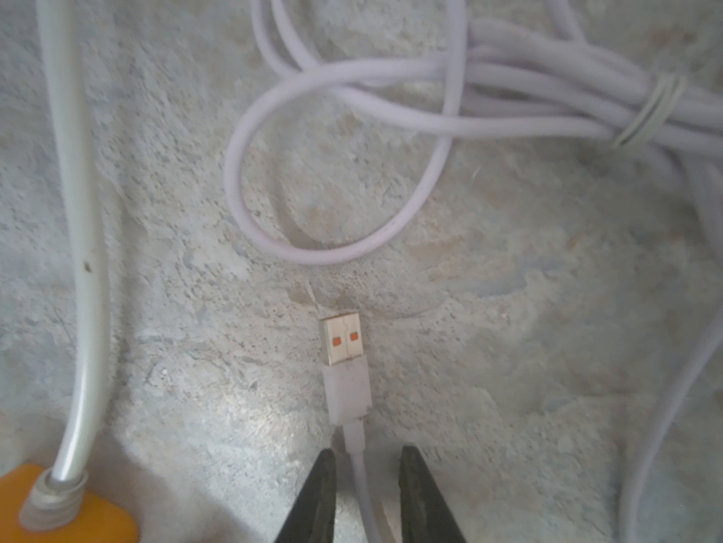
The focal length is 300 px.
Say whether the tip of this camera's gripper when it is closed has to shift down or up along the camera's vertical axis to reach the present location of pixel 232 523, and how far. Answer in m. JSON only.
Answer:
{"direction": "down", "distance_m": 0.024}

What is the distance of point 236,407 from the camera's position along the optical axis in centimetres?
9.9

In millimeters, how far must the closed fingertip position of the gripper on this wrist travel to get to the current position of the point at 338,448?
11

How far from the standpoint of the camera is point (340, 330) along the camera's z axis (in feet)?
0.301

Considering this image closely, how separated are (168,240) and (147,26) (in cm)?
6.1

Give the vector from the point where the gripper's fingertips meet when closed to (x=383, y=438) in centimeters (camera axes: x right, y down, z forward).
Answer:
(0.5, -0.5, 0.4)

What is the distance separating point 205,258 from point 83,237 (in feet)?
0.106

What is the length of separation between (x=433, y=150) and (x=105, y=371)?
119mm

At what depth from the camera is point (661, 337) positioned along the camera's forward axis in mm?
90

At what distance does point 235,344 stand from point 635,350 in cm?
12.6

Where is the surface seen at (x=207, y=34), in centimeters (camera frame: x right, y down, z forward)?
(-4.7, -6.7, 9.7)

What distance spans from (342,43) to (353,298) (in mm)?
72

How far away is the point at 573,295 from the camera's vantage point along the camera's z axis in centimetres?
9.2

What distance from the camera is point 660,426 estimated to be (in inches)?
3.56

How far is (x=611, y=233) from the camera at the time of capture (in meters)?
0.091

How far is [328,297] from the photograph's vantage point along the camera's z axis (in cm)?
9.7

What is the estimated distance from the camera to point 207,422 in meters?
0.099

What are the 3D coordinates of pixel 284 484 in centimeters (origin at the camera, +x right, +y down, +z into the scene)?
(-2.5, 6.6, 9.8)

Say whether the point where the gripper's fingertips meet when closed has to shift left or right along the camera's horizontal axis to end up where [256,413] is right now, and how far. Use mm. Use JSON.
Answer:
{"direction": "left", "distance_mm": 37}

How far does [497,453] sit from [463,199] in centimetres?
7.6

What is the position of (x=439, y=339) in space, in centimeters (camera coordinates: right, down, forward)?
(2.5, 2.0, 9.5)

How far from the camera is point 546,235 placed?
92 millimetres
